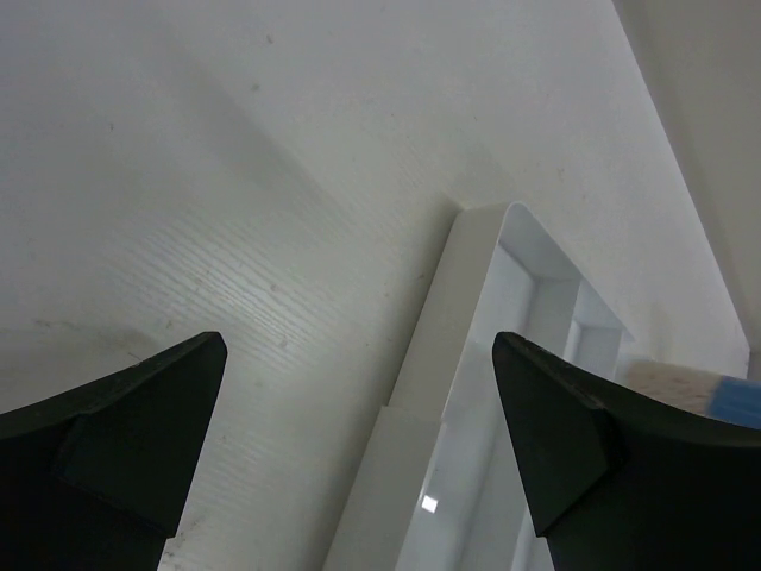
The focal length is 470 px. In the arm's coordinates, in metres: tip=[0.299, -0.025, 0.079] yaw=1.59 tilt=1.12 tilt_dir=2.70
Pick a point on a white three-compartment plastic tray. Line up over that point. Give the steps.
White three-compartment plastic tray: at (436, 500)
Spot straight below the gripper: (259, 338)
Error right in the image ~ 0.112 m
Error up in the image ~ -0.097 m
Image right, in the arm's axes = (cos(yaw), sin(yaw)) = (cos(1.59), sin(1.59)) = (-0.019, 1.000)
Image up, in the arm's axes = (-sin(yaw), cos(yaw)) = (-1.000, -0.019)
Move = error right * image right + error up * image up = 0.112 * (-0.019, 1.000) + (-0.097) * (-1.000, -0.019) = (0.095, 0.114) m
New position = tip + move = (0.299, -0.025) + (0.095, 0.114) = (0.394, 0.089) m
Distance to move = sqrt(0.095**2 + 0.114**2) = 0.148 m
Lined up before the move (within 0.02 m)? 0.148 >= 0.02, so no
